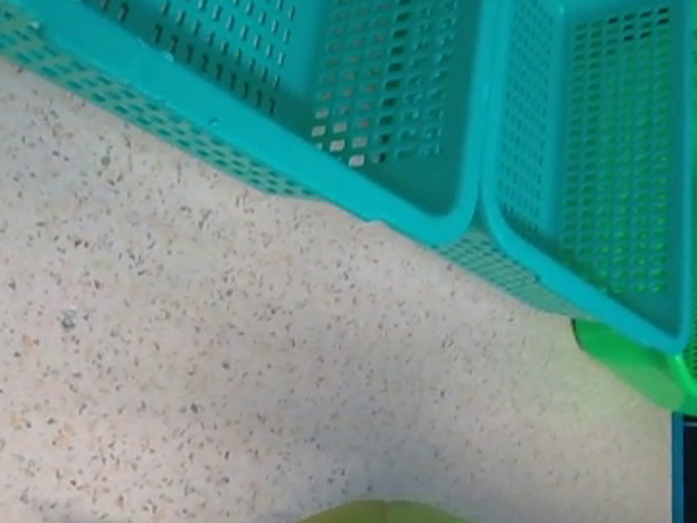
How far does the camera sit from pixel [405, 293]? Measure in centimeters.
Approximately 46.7 cm.
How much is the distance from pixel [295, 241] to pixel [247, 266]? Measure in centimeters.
Approximately 3.7 cm.
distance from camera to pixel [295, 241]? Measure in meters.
Approximately 0.406 m.
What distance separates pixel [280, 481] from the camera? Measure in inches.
Approximately 14.9 in.
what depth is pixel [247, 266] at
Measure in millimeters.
Approximately 380 mm.
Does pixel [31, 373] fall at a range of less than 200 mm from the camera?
Nope.
